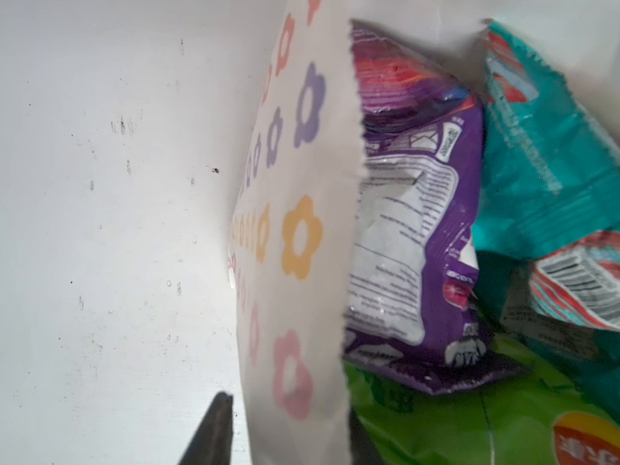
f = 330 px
<question>Pick the nearer of the point at x=617, y=214 and the point at x=503, y=241.</question>
<answer>the point at x=617, y=214</answer>
<question>I'd like the distance from the camera to the point at x=53, y=117. (in centimetres)</question>
<answer>29.6 cm</answer>
<question>Does the camera see the point at x=118, y=119 at a greater distance than the point at x=487, y=171? (yes/no)</question>
<answer>yes</answer>
<question>Check whether the point at x=57, y=41 lies at a greater depth than the point at x=400, y=165. (yes/no)</question>
<answer>yes</answer>
<question>Please give distance of the point at x=487, y=171 from the point at x=118, y=119. (in centimetres)</question>
<answer>30.7 cm</answer>
<question>distance from the point at x=400, y=165 to the point at x=57, y=41 in centimetres?</question>
<answer>35.4 cm</answer>
